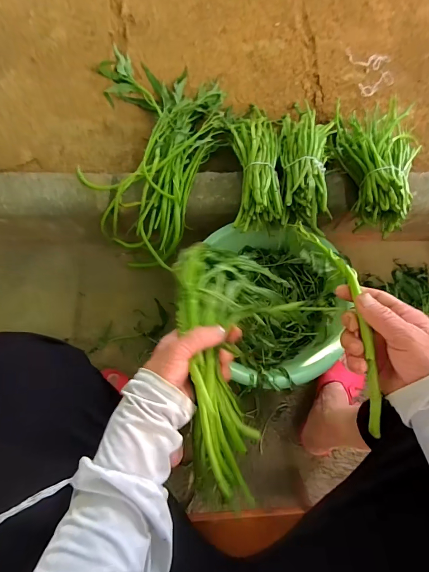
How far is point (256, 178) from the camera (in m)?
0.655
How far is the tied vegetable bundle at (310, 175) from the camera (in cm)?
68.0
